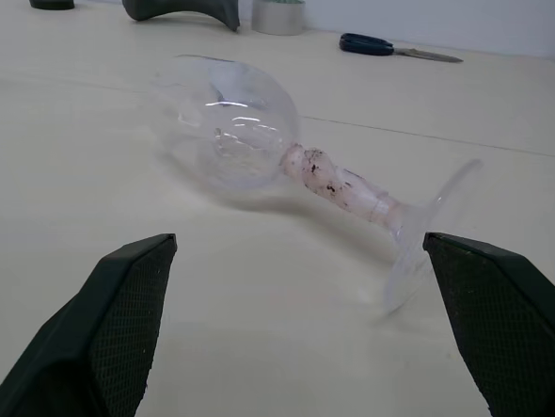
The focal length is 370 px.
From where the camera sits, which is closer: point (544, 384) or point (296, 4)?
point (544, 384)

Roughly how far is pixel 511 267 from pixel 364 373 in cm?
7.6

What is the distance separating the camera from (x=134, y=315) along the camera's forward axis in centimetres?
7.0

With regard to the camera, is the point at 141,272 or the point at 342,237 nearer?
the point at 141,272

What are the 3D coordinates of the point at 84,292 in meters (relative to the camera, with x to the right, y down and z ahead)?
(-0.035, 0.015, 0.065)

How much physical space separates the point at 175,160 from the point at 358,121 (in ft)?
0.58

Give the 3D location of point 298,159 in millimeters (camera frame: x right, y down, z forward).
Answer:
(12, -27, 205)

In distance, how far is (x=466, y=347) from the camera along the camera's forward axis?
0.277 feet

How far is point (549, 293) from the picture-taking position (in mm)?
67

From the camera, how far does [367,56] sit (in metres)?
0.56

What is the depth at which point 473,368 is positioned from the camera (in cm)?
8.1

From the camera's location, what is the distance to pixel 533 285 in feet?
0.23

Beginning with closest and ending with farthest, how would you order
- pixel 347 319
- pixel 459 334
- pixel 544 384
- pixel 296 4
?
pixel 544 384
pixel 459 334
pixel 347 319
pixel 296 4

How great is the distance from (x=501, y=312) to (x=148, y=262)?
0.07 m

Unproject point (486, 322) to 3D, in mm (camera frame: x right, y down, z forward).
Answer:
(43, 23, 77)

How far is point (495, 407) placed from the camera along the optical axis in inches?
2.90

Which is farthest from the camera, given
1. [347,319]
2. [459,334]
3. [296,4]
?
[296,4]

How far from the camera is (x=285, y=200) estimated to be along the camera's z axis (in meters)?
0.22

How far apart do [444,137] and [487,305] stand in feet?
0.96

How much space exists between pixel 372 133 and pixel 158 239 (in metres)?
0.27

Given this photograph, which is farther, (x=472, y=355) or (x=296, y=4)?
(x=296, y=4)

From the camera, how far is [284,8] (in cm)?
57.7
